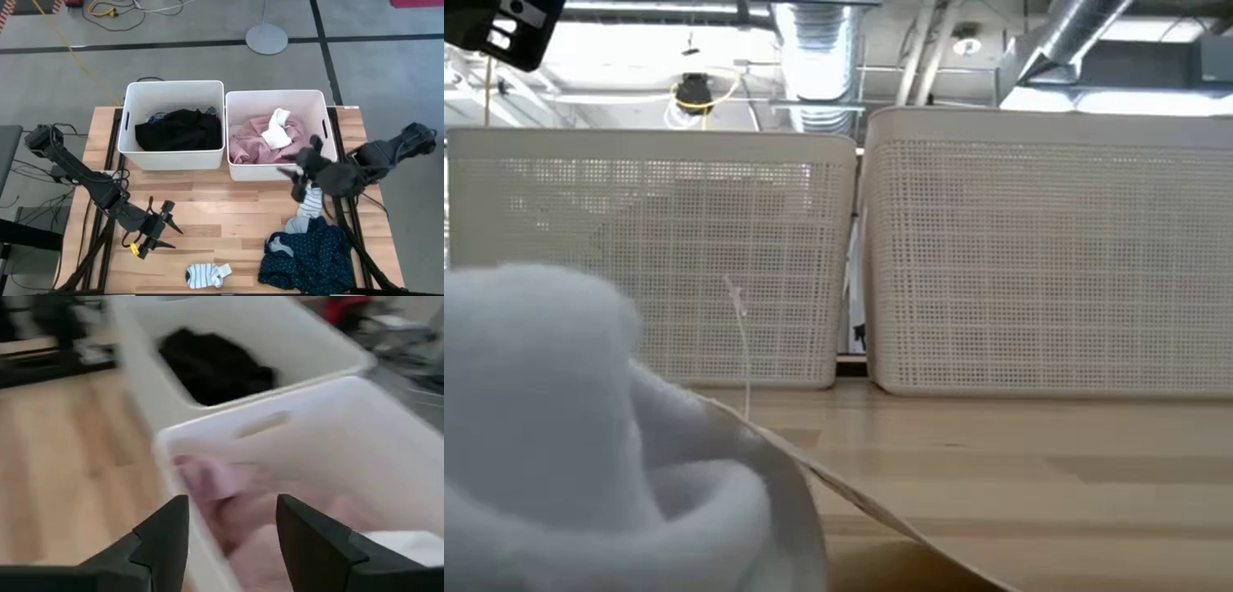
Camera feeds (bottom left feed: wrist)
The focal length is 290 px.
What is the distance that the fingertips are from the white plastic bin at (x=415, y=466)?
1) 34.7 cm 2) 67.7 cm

1)

